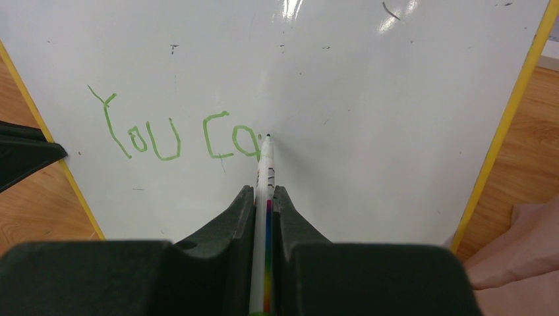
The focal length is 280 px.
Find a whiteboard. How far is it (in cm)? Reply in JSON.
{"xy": [371, 80], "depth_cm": 17.2}
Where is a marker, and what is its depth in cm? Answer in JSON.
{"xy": [261, 280], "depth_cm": 10.0}
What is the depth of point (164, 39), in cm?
18.3
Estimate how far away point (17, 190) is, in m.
0.395
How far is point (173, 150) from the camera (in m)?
0.226
